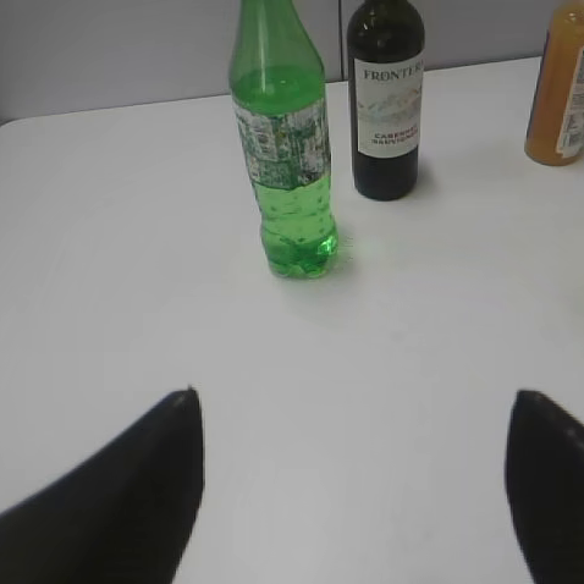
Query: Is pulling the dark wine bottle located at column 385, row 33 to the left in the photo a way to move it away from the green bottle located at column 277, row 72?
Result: no
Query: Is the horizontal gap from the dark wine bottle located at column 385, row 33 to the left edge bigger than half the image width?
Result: yes
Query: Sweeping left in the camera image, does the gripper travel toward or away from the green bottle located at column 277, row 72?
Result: toward
